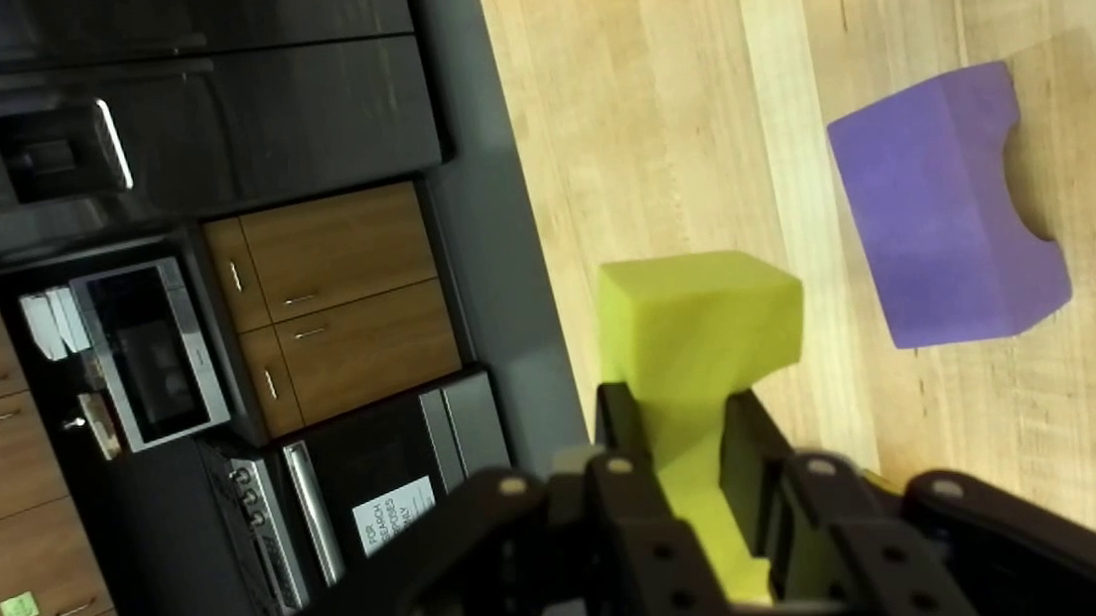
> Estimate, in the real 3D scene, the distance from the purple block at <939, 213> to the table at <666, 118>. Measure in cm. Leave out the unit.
15.6
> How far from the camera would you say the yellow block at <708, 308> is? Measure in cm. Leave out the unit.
15.3
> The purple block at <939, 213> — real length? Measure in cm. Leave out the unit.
7.7
